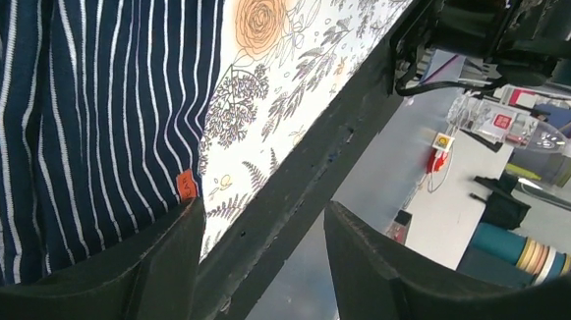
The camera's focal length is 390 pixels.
1. In an unaltered print of this photo, which half, left or right, should you tell a friend to check for the part of the striped cloth at 91,20?
left
2. Relative to the striped cloth at 91,20, is steering to the left a move away from or toward it?
toward
3. If the photo were rotated a quarter turn clockwise, would the small orange tag at 188,188 end up nearer the top or bottom?
top
